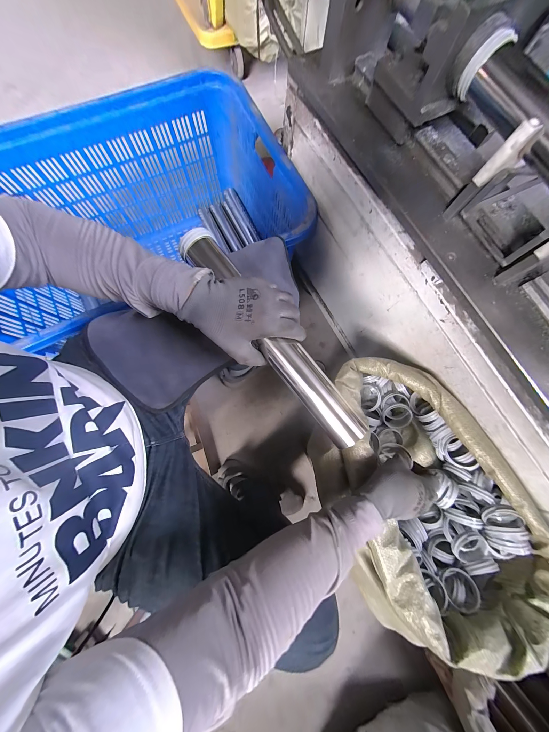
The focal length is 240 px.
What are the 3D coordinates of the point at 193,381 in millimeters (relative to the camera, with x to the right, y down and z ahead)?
(-147, 29, 431)

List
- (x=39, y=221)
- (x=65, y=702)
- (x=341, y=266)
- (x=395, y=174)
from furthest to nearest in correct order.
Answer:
(x=341, y=266), (x=395, y=174), (x=39, y=221), (x=65, y=702)

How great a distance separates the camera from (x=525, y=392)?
1.197 ft

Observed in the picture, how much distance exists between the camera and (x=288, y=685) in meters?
0.73

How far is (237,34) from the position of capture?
2.893 ft

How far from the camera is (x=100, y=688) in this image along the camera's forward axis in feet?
0.55

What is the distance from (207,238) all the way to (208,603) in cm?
45.0

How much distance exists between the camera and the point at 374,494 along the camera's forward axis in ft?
1.15

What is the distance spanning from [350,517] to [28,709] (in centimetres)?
32.1

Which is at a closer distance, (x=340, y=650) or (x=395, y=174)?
(x=395, y=174)

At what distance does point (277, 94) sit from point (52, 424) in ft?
5.10

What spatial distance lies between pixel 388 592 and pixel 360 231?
656mm

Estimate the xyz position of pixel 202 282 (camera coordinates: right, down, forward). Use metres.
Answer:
(-0.087, -0.101, 0.286)

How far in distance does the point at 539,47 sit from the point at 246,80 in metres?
1.23

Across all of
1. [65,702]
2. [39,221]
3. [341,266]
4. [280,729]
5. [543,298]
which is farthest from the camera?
[280,729]

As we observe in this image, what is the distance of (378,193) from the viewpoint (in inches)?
17.02

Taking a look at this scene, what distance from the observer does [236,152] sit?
757 millimetres

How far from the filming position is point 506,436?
0.41m

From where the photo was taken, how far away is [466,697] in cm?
55.2

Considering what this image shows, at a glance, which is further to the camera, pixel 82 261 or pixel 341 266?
pixel 341 266

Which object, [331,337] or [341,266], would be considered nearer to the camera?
[341,266]

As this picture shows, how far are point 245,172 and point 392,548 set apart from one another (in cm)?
106.5

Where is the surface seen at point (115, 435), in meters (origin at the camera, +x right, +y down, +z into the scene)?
(-0.212, 0.093, 0.316)
